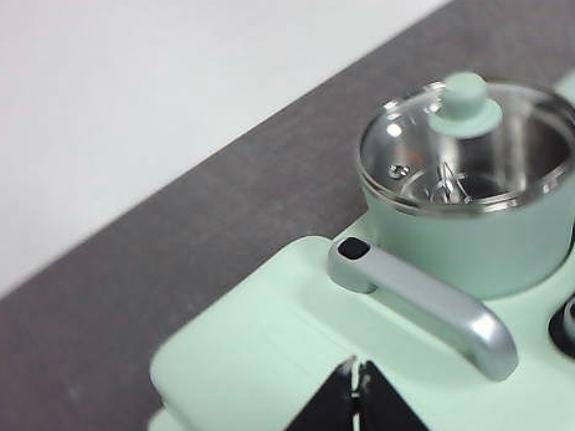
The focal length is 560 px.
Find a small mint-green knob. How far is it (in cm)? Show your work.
Pixel: (466, 114)
Edge pixels: (440, 96), (500, 121)
Size in the image = √((500 − 440)² + (121 − 96)²) = 65 px
Real size ≈ 4.3 cm
Depth = focal length × real size / size in the image = 560 × 4.3 / 65 = 37.0 cm
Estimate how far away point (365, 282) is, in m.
0.38
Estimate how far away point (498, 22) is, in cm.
83.7
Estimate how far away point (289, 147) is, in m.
0.71
